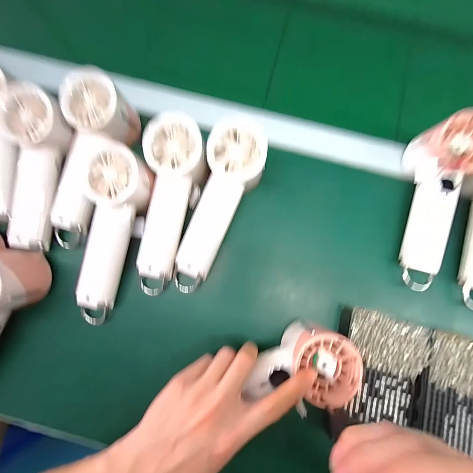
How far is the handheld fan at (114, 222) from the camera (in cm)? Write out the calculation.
Endpoints: (128, 148), (85, 320)
Real span ≈ 20.0 cm
Apparent span = √((128 − 85)² + (320 − 148)²) = 177 px
Focal length ≈ 240 px
Distance = focal length × real span / apparent span = 240 × 20.0 / 177 = 27.1 cm
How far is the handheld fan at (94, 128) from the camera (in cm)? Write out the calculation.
Endpoints: (87, 66), (77, 247)
Real span ≈ 21.5 cm
Apparent span = √((87 − 77)² + (247 − 66)²) = 181 px
Distance = focal length × real span / apparent span = 240 × 21.5 / 181 = 28.5 cm
